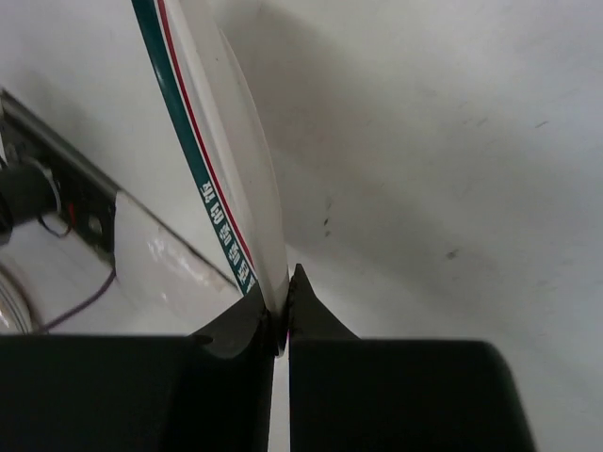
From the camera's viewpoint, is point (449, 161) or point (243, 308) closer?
point (243, 308)

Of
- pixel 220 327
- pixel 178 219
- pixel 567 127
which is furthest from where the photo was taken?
pixel 178 219

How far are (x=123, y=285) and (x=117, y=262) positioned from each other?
0.034m

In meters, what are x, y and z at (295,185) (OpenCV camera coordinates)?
(-0.004, -0.030, 0.241)

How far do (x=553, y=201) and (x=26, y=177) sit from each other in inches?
17.59

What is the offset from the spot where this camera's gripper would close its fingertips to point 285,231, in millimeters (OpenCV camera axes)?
(-6, -17, 113)

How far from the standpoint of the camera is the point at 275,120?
0.229m

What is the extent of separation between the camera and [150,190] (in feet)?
1.086

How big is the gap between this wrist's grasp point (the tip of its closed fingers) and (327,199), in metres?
0.093

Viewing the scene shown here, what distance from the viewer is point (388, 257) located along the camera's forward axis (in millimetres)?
226

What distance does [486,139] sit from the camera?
0.559ft

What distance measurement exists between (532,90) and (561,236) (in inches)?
2.69

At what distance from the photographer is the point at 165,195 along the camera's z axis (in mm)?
321

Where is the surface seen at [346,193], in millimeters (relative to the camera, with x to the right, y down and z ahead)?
(27, -23, 223)

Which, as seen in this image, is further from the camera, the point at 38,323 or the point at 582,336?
the point at 38,323

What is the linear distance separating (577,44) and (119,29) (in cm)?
28.2

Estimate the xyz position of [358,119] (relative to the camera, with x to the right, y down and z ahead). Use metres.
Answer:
(0.031, -0.061, 0.200)

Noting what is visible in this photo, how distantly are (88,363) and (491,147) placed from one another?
18.3 cm

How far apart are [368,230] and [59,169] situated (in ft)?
1.142

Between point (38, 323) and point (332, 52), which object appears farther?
point (38, 323)

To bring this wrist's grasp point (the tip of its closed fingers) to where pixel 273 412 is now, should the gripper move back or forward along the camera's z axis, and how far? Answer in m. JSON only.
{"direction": "back", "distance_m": 0.091}

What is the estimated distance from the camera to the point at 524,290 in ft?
0.623

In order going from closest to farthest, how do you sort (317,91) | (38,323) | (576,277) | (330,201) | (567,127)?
(567,127), (576,277), (317,91), (330,201), (38,323)

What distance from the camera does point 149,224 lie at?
0.349 m

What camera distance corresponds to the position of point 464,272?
0.668 ft

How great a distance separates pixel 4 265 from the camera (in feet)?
2.214

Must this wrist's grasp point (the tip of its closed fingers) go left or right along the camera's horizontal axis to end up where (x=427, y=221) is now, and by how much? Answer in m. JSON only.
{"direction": "right", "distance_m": 0.075}
